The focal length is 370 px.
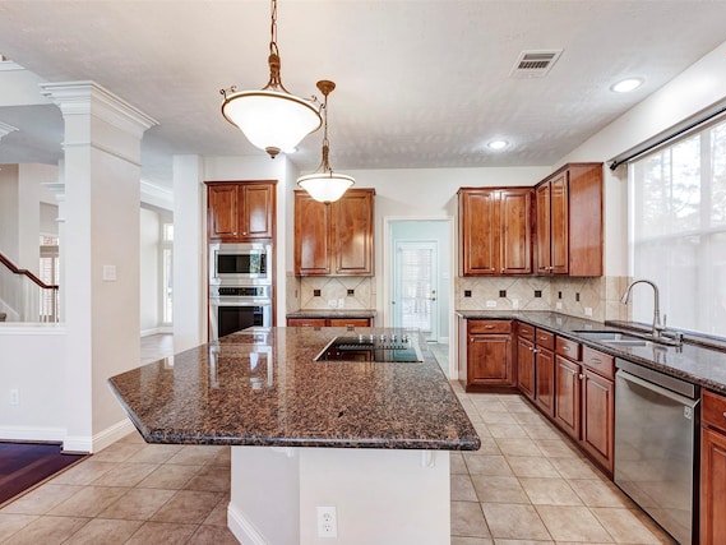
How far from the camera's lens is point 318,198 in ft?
8.98

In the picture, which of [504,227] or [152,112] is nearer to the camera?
[152,112]

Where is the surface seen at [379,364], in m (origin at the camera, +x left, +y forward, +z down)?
(-0.08, 1.80, 0.44)

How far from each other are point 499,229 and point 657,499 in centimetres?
298

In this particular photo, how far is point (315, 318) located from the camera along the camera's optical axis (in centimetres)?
414

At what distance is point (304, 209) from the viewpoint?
4522 millimetres

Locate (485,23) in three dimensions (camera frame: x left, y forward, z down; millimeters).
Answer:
(-659, 2000, -1335)

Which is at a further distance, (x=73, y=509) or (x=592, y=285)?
(x=592, y=285)

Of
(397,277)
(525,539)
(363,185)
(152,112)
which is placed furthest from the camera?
(397,277)

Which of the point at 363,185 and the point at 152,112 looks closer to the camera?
the point at 152,112

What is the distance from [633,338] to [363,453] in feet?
8.23

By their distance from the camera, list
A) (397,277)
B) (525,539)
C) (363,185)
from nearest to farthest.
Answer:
(525,539), (363,185), (397,277)

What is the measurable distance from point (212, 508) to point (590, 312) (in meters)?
3.56

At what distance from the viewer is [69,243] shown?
9.18ft

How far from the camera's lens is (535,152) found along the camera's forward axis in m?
4.13

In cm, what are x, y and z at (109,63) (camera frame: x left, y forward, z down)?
(163, 241, -134)

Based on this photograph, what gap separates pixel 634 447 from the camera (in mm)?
2060

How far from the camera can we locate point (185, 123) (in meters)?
3.35

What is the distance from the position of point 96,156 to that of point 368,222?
8.77 ft

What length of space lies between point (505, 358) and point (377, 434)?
3.46m

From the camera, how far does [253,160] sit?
4.30 m

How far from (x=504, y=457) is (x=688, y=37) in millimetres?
2862

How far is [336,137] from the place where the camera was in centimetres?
365
